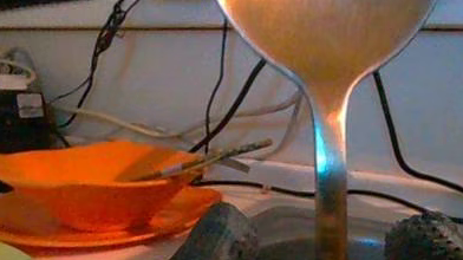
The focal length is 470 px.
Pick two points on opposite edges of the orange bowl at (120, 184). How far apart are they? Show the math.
Real span ≈ 13.1 cm
Edge pixels: (23, 194), (192, 178)
Span in the image = √((192 − 23)² + (194 − 178)²) = 170 px
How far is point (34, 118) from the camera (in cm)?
64.9
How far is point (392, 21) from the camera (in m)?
0.122
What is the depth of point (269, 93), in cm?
54.0
